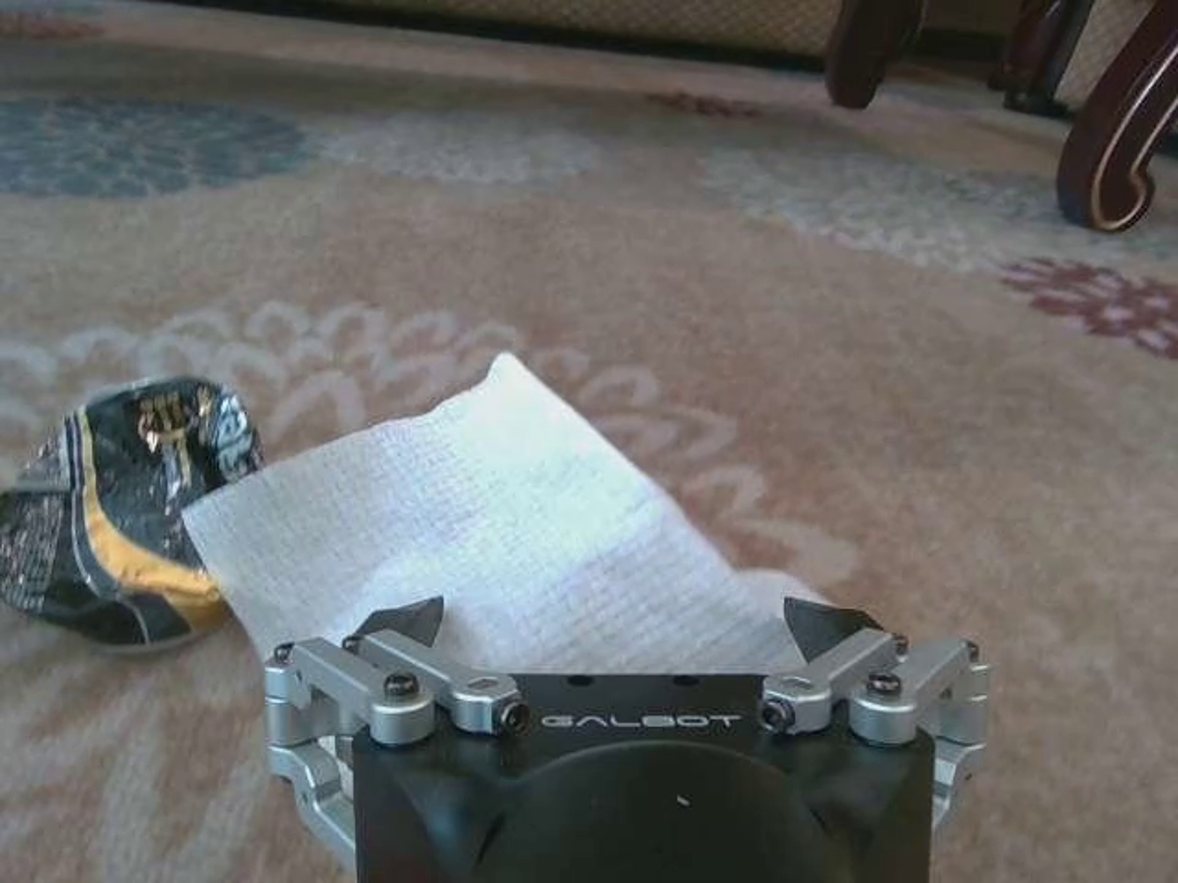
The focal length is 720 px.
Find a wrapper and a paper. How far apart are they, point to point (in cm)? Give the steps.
Wrapper: pixel (111, 506), depth ≈ 23.7 cm
Paper: pixel (499, 516), depth ≈ 22.8 cm
Offset in the image plane ≈ 13.0 cm
Depth offset = 23.7 − 22.8 = 0.9 cm
Straight-line distance = √(offset in the image plane² + depth offset²) = √(13.0² + 0.9²) = 13.0 cm
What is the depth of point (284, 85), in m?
0.978
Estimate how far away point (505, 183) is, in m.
0.694
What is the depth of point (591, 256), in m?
0.556
